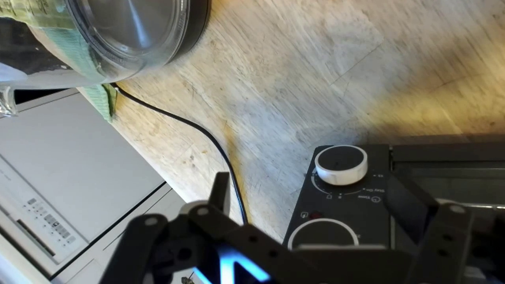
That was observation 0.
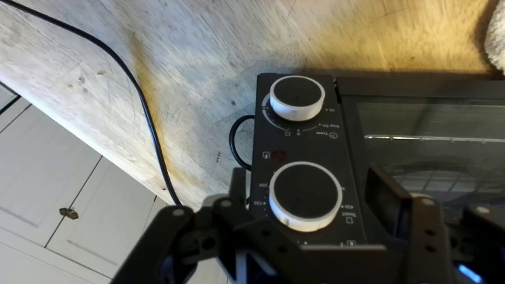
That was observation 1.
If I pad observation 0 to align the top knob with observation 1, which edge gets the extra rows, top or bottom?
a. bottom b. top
a.
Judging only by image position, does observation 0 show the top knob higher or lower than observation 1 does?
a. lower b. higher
a.
